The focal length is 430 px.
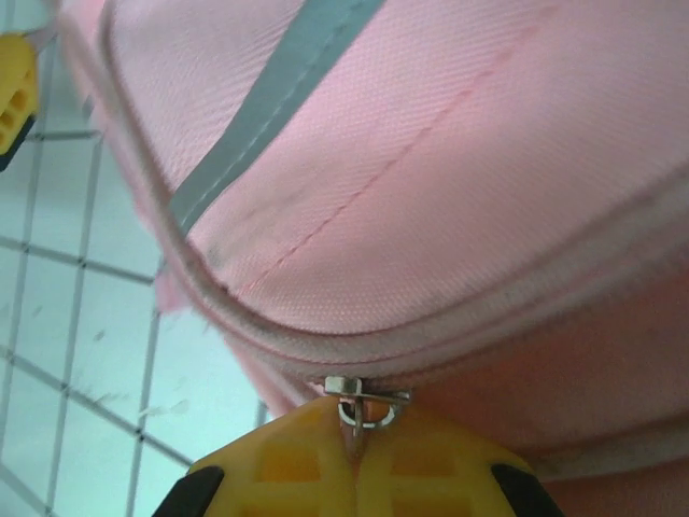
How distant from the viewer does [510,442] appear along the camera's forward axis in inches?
4.25

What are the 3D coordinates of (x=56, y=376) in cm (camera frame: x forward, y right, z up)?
(33.8, -23.1, -9.1)

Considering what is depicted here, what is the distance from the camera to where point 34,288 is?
36.6 centimetres

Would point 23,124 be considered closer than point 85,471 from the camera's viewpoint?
Yes

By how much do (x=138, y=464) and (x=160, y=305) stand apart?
107mm

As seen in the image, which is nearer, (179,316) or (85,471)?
(179,316)

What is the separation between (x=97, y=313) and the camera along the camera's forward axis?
312 mm

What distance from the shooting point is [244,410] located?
229 mm

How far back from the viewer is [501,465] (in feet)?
0.206

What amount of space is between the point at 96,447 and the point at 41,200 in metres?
0.217

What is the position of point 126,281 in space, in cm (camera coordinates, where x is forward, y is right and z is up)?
(29.4, -15.1, -1.3)

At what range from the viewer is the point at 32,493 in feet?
1.139

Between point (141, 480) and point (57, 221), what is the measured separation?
0.723ft

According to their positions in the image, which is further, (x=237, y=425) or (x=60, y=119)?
(x=60, y=119)

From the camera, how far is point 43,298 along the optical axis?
0.357 metres

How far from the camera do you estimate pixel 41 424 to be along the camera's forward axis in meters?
0.347

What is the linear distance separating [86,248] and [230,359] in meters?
0.173

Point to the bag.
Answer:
[432,163]
